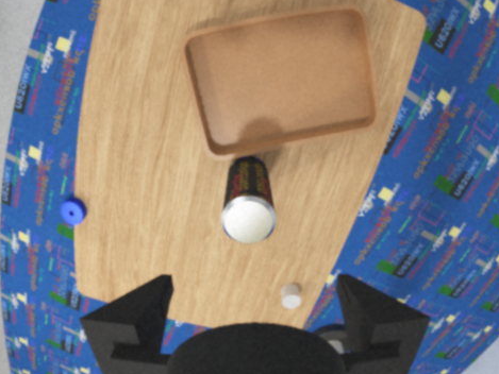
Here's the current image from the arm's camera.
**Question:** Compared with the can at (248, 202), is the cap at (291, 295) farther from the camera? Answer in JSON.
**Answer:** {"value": true}

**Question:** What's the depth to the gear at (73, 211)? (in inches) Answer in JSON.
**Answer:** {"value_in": 17.2}

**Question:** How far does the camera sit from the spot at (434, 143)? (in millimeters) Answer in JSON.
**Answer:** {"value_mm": 420}

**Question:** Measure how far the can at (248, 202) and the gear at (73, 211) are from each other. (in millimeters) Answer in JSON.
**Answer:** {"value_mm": 291}

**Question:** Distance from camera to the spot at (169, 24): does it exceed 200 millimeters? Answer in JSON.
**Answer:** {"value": true}

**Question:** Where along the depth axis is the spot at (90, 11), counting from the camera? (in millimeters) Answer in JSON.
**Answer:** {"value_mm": 346}

